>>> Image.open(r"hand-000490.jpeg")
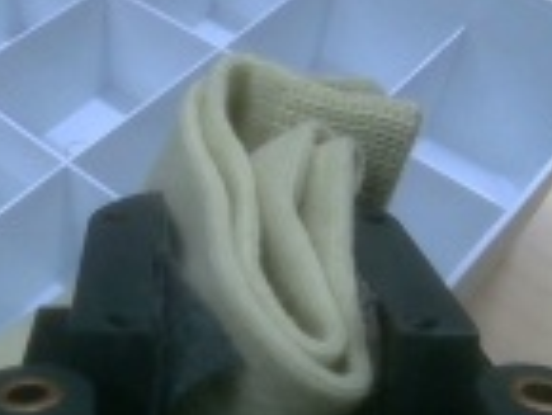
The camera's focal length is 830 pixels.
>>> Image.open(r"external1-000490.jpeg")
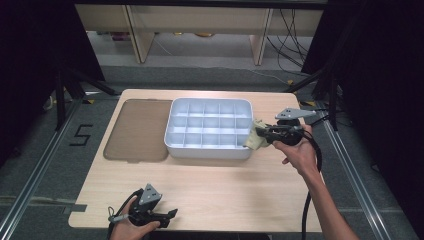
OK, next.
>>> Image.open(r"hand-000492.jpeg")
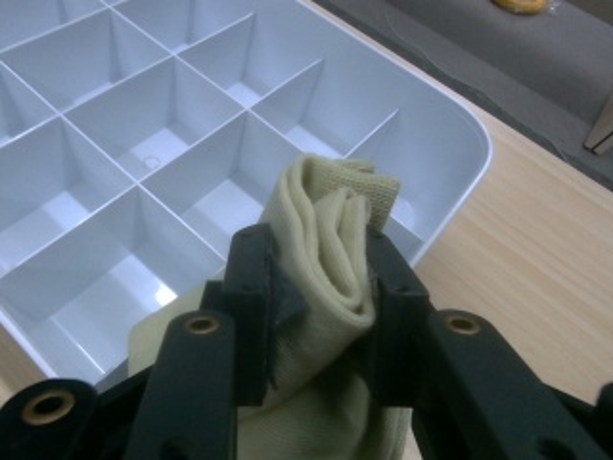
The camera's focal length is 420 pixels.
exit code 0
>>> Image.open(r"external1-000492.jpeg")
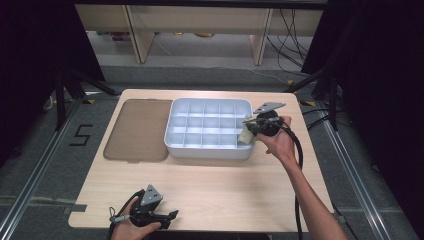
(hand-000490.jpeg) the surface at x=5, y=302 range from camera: 0.281 meters
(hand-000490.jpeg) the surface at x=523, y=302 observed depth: 0.326 meters
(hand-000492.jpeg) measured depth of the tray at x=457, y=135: 0.253 meters
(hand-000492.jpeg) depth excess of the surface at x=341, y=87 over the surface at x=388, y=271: 0.198 meters
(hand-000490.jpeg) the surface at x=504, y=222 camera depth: 0.239 meters
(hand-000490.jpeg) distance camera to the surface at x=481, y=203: 0.273 meters
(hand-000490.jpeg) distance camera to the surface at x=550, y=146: 0.331 meters
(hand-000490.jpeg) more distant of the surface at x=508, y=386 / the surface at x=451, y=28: The surface at x=451, y=28
